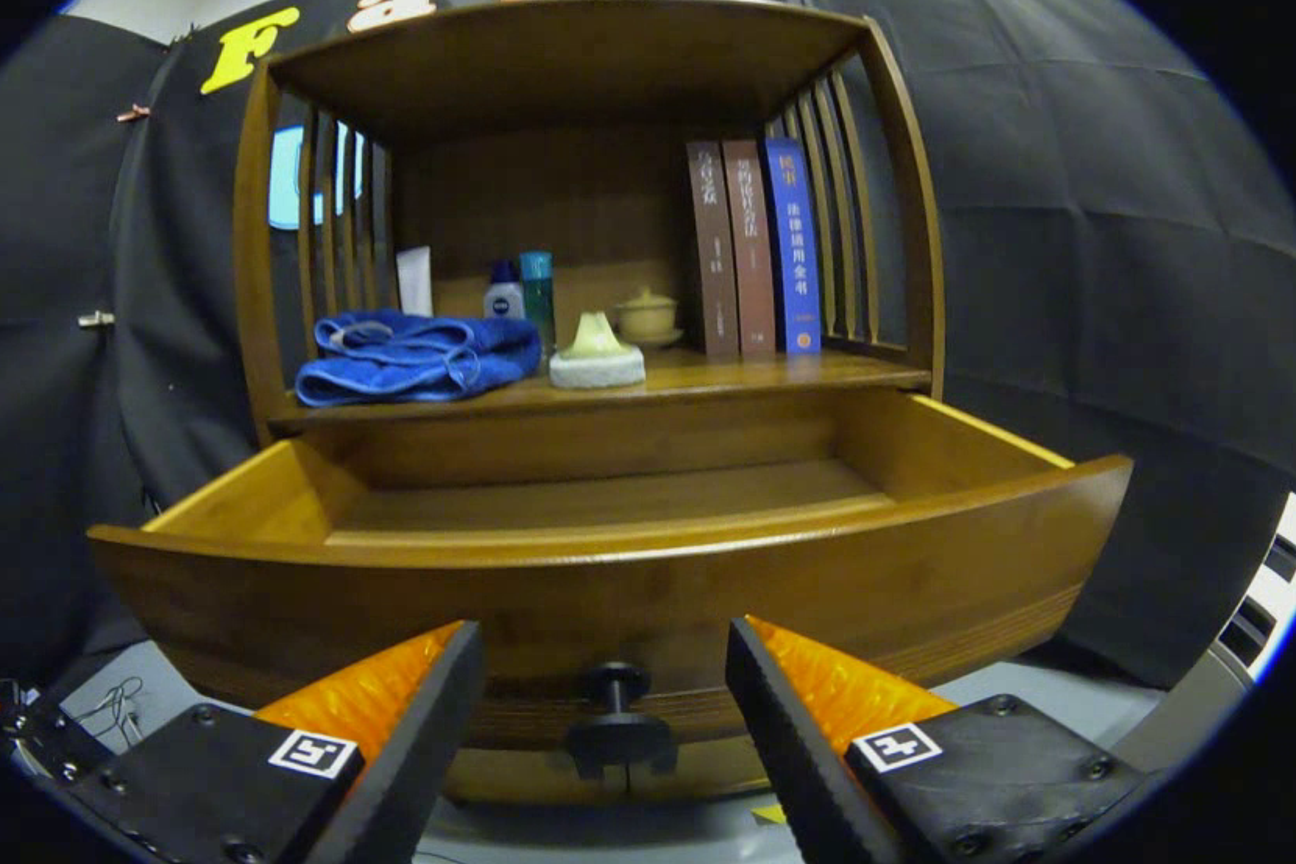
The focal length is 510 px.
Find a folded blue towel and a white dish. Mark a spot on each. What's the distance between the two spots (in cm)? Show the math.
Folded blue towel: at (417, 359), depth ≈ 37.7 cm
White dish: at (598, 375), depth ≈ 37.3 cm
Difference across the image ≈ 14.3 cm
Depth difference = 37.7 - 37.3 = 0.4 cm
Total distance = √(difference across the image² + depth difference²) = √(14.3² + 0.4²) = 14.3 cm
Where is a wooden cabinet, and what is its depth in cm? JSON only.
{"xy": [594, 234], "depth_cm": 63.7}
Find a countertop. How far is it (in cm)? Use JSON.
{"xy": [783, 376], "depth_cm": 36.9}
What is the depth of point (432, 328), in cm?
39.8
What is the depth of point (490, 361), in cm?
39.9
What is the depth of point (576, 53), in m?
0.37
